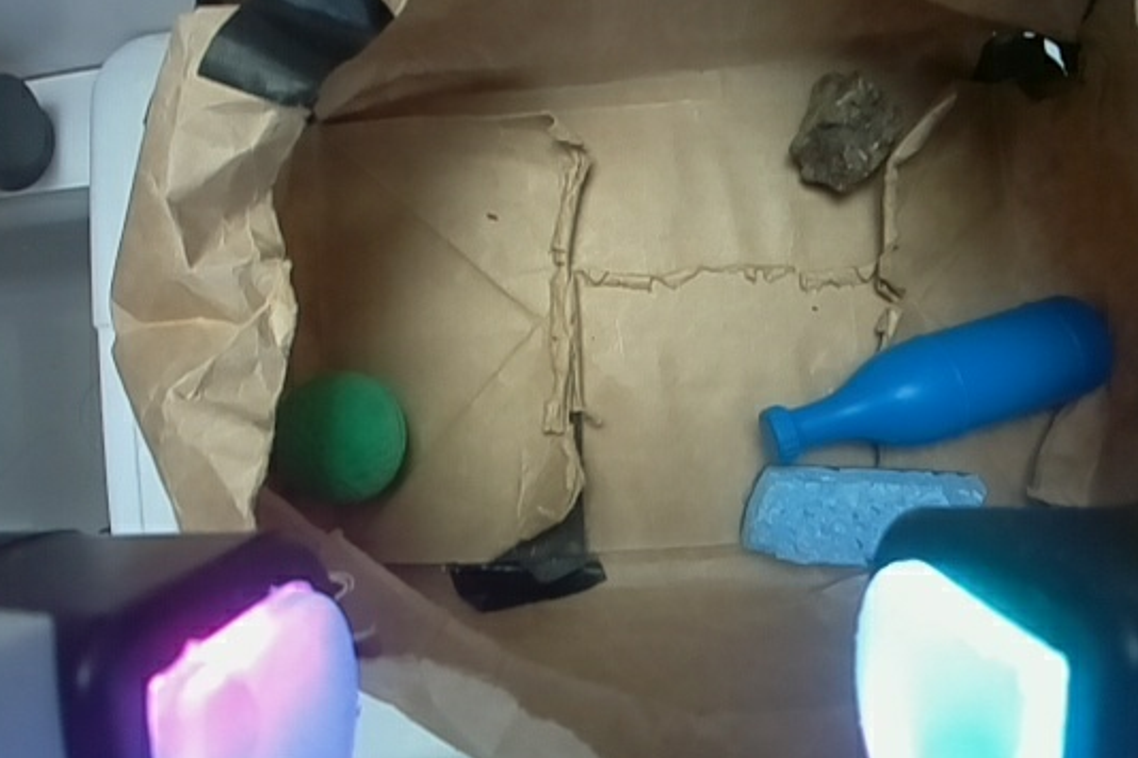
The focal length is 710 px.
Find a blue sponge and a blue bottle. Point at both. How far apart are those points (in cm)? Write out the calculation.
Blue sponge: at (810, 516), depth ≈ 21.2 cm
Blue bottle: at (943, 384), depth ≈ 20.7 cm
Offset in the image plane ≈ 5.6 cm
Depth offset = 21.2 - 20.7 = 0.5 cm
Straight-line distance = sqrt(offset in the image plane^2 + depth offset^2) = sqrt(5.6^2 + 0.5^2) = 5.6 cm
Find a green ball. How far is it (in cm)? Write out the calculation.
Location: (342, 424)
Edge pixels: (339, 373), (339, 501)
Apparent size = 501 - 373 = 128 px
True size ≈ 3.8 cm
Depth = focal length * true size / apparent size = 710 * 3.8 / 128 = 21.1 cm
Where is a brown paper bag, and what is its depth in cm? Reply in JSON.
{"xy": [535, 213], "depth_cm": 23.9}
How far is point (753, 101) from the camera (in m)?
0.243
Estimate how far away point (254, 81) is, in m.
0.136
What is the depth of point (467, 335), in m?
0.238
